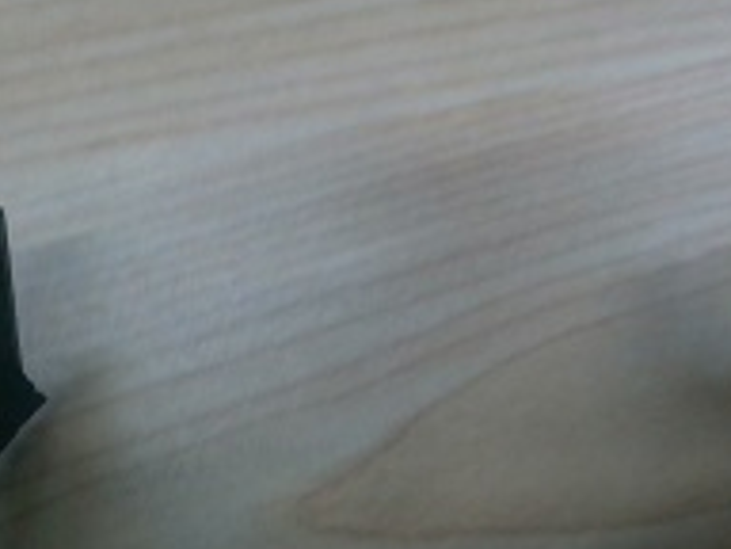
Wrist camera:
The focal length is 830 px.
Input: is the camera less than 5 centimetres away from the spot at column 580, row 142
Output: No.
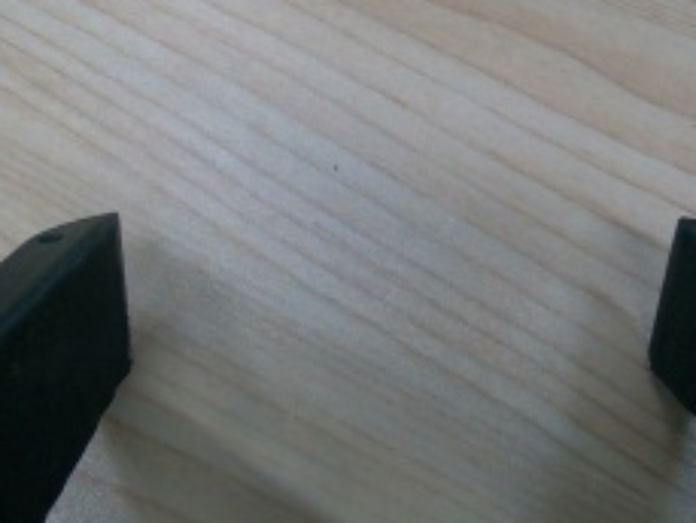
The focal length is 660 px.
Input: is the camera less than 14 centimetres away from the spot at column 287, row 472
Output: Yes.
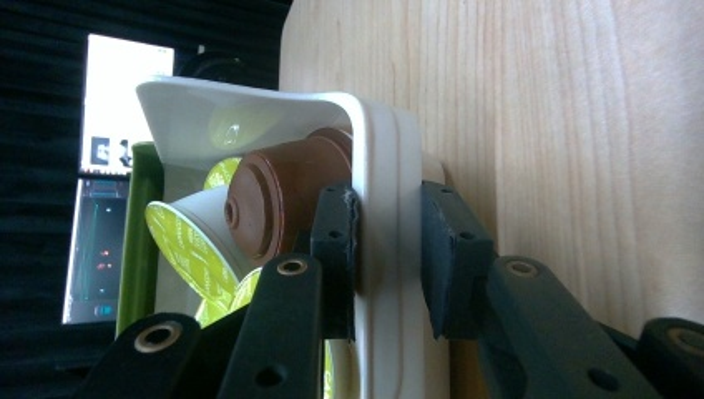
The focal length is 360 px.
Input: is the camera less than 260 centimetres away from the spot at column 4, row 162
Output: Yes.
